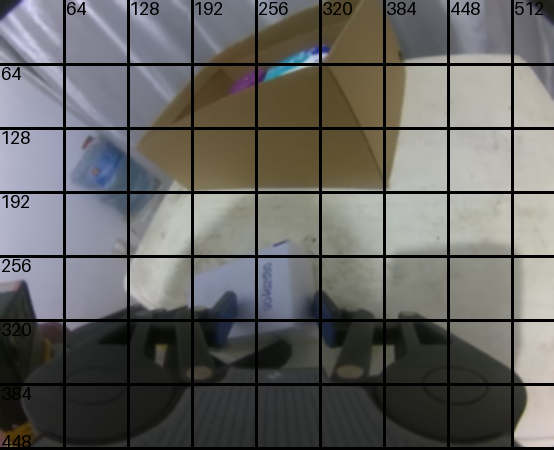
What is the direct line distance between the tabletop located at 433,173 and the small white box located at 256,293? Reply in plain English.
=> Measured in 3D, the distance from the tabletop located at 433,173 to the small white box located at 256,293 is 150 mm.
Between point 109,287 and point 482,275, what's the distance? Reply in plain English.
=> In the real scene, point 109,287 and point 482,275 are separated by 1436 mm, point to point.
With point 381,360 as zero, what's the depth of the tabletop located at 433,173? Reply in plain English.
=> The range offset of the tabletop located at 433,173 beyond point 381,360 is 45 mm.
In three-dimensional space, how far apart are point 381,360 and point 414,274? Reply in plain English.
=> Between point 381,360 and point 414,274, the distance is 56 mm.
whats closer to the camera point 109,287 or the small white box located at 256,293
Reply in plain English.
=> Between the small white box located at 256,293 and point 109,287, the nearer to the camera turns out to be the small white box located at 256,293.
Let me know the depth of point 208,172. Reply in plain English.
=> Point 208,172 sits 290 mm from the camera.
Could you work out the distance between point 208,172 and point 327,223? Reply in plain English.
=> Measured point to point, point 208,172 and point 327,223 are 162 mm apart.
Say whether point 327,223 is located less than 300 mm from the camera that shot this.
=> Yes
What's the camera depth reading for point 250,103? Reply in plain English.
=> In this image, the depth of point 250,103 is roughly 158 mm.
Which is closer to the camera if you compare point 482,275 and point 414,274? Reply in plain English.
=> Of the two, point 482,275 and point 414,274, the one nearest the camera is point 482,275.
